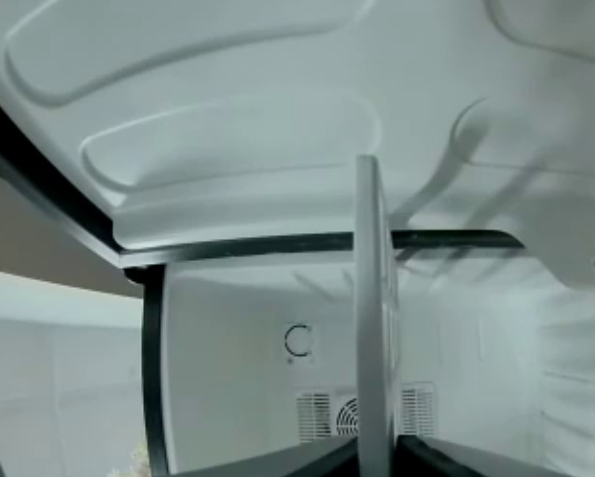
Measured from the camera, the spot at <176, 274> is 24.9 cm away.
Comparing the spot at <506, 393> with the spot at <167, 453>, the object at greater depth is the spot at <506, 393>.
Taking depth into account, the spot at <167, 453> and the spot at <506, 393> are 38.3 cm apart.
